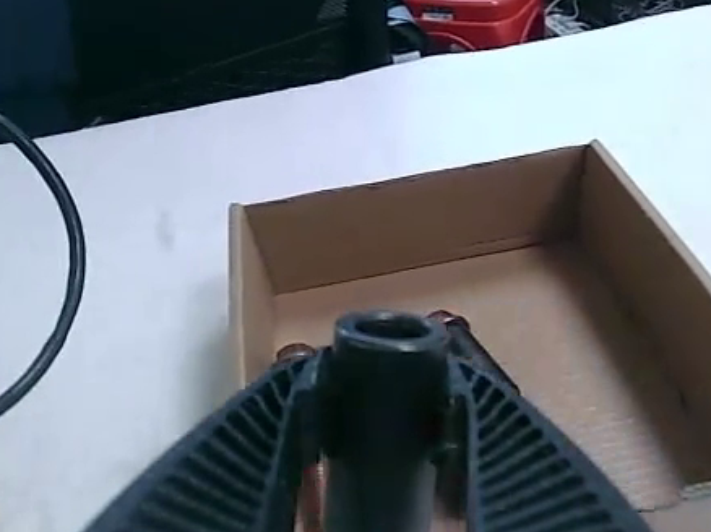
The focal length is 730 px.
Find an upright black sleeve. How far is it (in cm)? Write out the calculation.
Pixel: (382, 424)
Endpoints: (323, 429), (447, 437)
Size in pixels = sqrt((447 - 323)^2 + (437 - 429)^2) = 124 px
Physical size: about 2.2 cm
Depth = focal length * physical size / size in pixels = 730 * 2.2 / 124 = 13.0 cm
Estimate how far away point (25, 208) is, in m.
0.446
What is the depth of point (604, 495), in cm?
9.4
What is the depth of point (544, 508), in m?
0.091
